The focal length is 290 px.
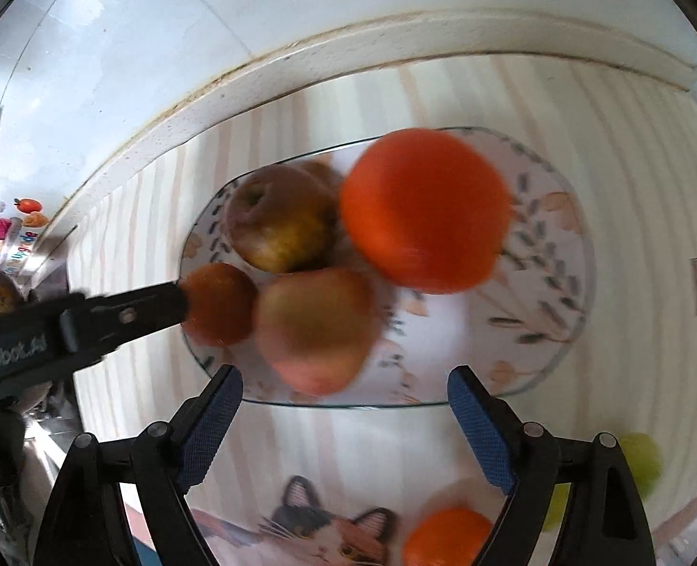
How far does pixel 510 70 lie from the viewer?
173 mm

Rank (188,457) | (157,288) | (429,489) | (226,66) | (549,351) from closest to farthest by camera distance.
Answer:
(188,457), (157,288), (549,351), (429,489), (226,66)

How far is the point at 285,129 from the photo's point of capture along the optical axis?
22.3cm

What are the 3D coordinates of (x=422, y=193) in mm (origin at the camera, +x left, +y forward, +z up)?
(-29, 107, 34)

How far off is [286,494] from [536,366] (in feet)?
0.667

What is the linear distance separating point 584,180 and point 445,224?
15.0 cm

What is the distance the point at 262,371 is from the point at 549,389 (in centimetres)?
19.1

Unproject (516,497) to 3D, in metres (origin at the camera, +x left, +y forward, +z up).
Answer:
(-0.038, 0.044, -0.047)

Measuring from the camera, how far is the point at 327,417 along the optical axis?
0.185 m

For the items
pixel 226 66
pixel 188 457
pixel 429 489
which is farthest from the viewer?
pixel 226 66

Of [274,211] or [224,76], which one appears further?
[224,76]

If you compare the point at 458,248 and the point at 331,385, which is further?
the point at 331,385

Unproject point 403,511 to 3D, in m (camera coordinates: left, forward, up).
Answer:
(-0.041, 0.161, -0.164)

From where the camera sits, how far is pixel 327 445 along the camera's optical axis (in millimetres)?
183

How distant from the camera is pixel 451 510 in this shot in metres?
0.147

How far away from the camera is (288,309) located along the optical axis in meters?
0.129

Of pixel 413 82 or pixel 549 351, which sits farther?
pixel 413 82

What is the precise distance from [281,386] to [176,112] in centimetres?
27.0

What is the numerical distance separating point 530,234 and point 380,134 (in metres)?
0.128

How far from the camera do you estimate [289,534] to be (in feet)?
0.594

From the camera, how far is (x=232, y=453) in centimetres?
20.4

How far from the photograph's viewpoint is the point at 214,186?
0.782 feet

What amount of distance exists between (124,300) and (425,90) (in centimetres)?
24.1
